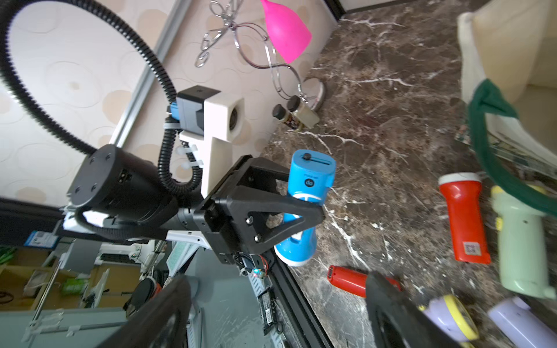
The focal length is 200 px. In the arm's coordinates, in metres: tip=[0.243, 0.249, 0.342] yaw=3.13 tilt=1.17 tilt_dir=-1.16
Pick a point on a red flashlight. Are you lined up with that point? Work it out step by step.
Red flashlight: pixel (459, 185)
Spot straight below the gripper: (430, 294)
Gap right in the picture ≈ 0.087 m
Gap up in the picture ≈ 0.128 m
Picture right, in the arm's axes = (cos(yaw), sin(yaw)) = (cos(3.13), sin(3.13)) = (-1.000, 0.012)
Picture up, in the arm's axes = (-sin(yaw), cos(yaw)) = (-0.012, -1.000)
Move = gap right × picture right + gap up × picture up = 0.087 × (-1.000, 0.012) + 0.128 × (-0.012, -1.000) = (-0.089, -0.127) m
New position = tip + move = (0.243, 0.249) + (-0.089, -0.127) = (0.154, 0.122) m
Distance to move = √((-0.089)² + (-0.127)²) = 0.155 m
Lined up (within 0.02 m)? 0.155 ≥ 0.02, so no
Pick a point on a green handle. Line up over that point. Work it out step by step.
Green handle: pixel (488, 100)
Spot straight below the gripper: (430, 294)
Gap right in the picture ≈ 0.119 m
Gap up in the picture ≈ 0.118 m
Picture right, in the arm's axes = (cos(yaw), sin(yaw)) = (cos(3.13), sin(3.13)) = (-1.000, 0.012)
Picture up, in the arm's axes = (-sin(yaw), cos(yaw)) = (-0.012, -1.000)
Move = gap right × picture right + gap up × picture up = 0.119 × (-1.000, 0.012) + 0.118 × (-0.012, -1.000) = (-0.120, -0.117) m
New position = tip + move = (0.243, 0.249) + (-0.120, -0.117) = (0.123, 0.132) m
Distance to move = √((-0.120)² + (-0.117)²) = 0.168 m
Lined up before moving (within 0.02 m)? 0.168 ≥ 0.02, so no
